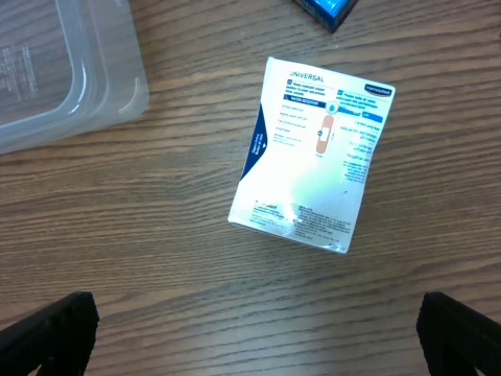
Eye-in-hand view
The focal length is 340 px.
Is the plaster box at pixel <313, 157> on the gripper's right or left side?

It's right for the plaster box at pixel <313, 157>.

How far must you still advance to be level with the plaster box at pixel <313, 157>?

Roughly 12.6 cm.

